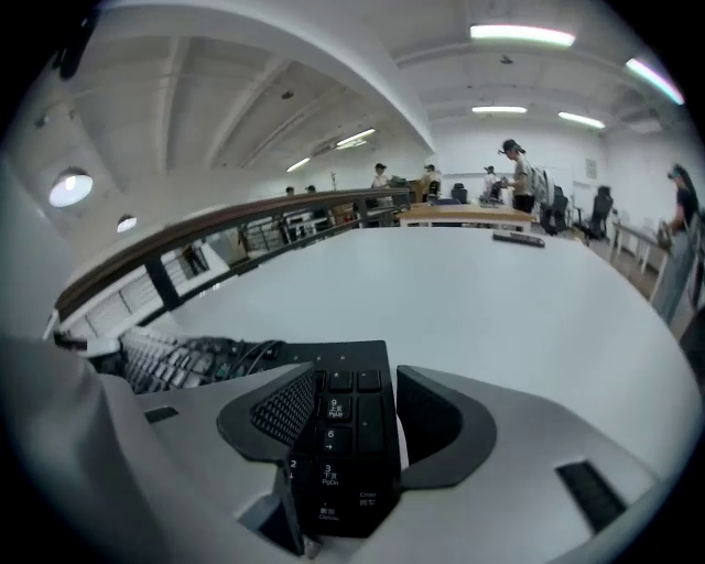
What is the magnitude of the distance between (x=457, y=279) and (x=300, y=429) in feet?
0.85

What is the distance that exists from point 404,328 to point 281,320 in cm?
16.5

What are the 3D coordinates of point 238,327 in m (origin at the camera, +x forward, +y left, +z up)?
(0.221, 0.176, -0.064)

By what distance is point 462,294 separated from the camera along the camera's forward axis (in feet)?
0.64

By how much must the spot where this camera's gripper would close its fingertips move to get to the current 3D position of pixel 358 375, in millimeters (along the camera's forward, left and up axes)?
(-7, -10, -4)

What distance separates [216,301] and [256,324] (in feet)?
0.71

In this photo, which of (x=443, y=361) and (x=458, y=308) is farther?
(x=458, y=308)

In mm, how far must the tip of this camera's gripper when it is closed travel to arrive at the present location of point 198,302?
479

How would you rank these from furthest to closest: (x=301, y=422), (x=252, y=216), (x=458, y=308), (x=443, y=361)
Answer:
(x=252, y=216) → (x=458, y=308) → (x=443, y=361) → (x=301, y=422)

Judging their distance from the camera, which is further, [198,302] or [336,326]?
[198,302]

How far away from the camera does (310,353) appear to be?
0.11m

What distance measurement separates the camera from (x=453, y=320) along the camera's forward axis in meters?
0.16

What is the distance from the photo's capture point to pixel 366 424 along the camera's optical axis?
0.07 m

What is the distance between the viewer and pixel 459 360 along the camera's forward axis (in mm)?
119

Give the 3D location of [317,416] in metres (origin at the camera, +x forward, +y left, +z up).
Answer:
(0.081, 0.021, -0.076)

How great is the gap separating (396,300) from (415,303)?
2.6 centimetres

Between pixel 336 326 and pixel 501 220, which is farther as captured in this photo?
pixel 501 220

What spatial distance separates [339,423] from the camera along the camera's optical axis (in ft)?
0.25

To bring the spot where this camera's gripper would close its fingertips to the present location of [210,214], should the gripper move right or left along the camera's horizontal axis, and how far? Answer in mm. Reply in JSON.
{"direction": "left", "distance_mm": 471}

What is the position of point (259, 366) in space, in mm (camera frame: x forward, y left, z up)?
(111, 73, -61)

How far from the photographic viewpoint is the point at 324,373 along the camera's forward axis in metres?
0.10

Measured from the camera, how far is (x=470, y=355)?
0.394ft

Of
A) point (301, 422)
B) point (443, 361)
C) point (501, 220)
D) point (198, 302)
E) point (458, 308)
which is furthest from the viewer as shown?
point (501, 220)

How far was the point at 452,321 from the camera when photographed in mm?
161

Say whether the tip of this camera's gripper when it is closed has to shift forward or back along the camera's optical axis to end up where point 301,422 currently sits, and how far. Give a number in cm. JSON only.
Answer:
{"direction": "back", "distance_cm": 3.3}

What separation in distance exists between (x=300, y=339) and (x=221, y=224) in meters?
0.55

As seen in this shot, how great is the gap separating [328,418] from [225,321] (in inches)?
10.49
